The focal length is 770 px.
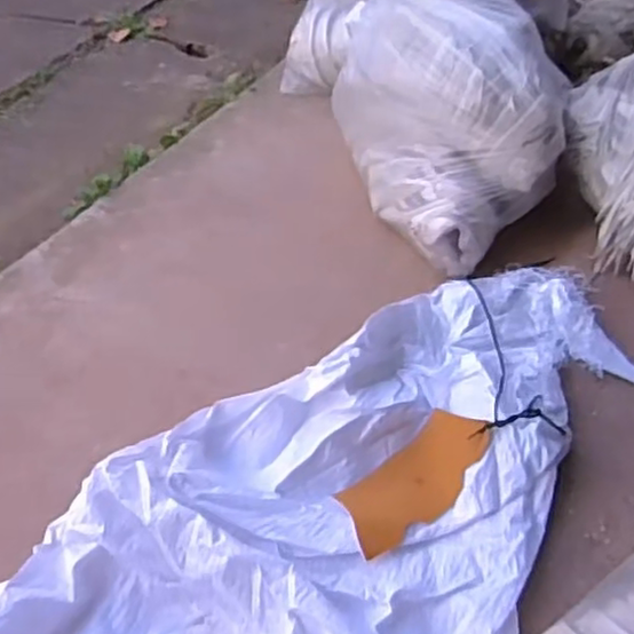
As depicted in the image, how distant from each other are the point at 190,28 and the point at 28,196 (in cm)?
72.7

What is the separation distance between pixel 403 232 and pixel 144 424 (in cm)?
56.5

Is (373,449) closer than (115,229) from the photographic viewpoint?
Yes

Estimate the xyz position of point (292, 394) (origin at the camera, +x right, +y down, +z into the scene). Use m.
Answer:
(-0.034, 0.111, 1.060)

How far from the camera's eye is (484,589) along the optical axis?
88.9 centimetres

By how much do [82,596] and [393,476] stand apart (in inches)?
16.72

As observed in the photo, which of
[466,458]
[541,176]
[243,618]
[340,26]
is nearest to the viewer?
[243,618]

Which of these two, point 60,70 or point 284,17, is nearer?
point 60,70

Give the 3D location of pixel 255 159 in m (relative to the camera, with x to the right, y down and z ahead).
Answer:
(-0.120, -0.302, 1.544)

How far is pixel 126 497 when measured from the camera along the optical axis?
925mm

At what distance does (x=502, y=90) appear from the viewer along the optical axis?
123.8 cm

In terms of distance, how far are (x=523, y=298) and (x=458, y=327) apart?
12.7cm

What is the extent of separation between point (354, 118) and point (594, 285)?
20.79 inches

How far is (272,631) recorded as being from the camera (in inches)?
34.52

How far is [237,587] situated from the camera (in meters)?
0.877

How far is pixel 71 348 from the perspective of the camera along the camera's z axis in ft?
3.959

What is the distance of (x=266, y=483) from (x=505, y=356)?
402 mm

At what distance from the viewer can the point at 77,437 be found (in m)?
1.086

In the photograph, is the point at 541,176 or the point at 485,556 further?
the point at 541,176

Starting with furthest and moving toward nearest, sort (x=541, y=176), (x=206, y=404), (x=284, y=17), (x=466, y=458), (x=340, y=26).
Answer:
(x=284, y=17), (x=340, y=26), (x=541, y=176), (x=206, y=404), (x=466, y=458)

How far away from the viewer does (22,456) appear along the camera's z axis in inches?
41.90

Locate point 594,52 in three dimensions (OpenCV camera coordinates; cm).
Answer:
(58.6, -55.1, 168.8)

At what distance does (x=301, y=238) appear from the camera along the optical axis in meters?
1.383
